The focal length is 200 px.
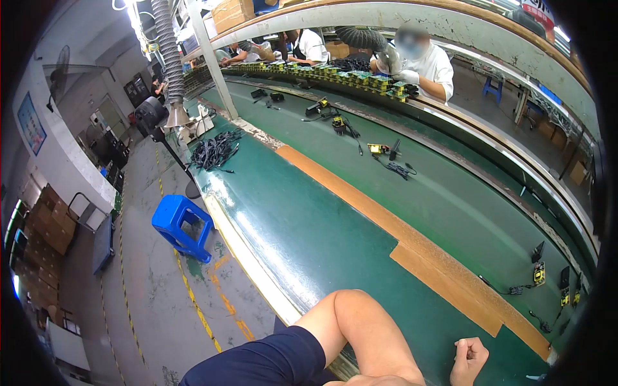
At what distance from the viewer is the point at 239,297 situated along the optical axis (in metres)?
1.080

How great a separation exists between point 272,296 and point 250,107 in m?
0.936

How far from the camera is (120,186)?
7.286 feet

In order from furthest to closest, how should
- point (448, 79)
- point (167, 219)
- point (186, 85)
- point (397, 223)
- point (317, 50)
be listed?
point (186, 85), point (317, 50), point (167, 219), point (448, 79), point (397, 223)

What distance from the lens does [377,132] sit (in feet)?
2.086

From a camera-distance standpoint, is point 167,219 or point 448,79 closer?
point 448,79

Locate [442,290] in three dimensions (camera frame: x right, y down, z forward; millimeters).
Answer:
(282, 203, 290)

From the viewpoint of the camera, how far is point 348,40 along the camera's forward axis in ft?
1.899

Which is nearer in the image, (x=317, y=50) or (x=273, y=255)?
(x=273, y=255)

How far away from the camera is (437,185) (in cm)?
44.1

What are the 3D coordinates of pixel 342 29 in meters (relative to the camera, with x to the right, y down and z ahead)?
(0.148, -0.615, 0.563)

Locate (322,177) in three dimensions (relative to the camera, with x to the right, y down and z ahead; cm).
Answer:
(5.3, -3.5, 55.3)

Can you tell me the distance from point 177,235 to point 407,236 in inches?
51.23

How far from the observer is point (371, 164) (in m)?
0.546

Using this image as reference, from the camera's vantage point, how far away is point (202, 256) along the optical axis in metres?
1.251

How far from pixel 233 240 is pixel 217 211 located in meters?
0.117

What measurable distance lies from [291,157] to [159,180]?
245.1 centimetres

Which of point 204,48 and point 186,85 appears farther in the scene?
point 186,85

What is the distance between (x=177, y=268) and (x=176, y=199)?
615mm

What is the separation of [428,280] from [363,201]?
246mm

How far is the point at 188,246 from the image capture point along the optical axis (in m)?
1.211

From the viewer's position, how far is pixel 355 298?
0.819 ft

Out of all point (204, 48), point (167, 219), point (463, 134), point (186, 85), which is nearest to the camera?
point (463, 134)
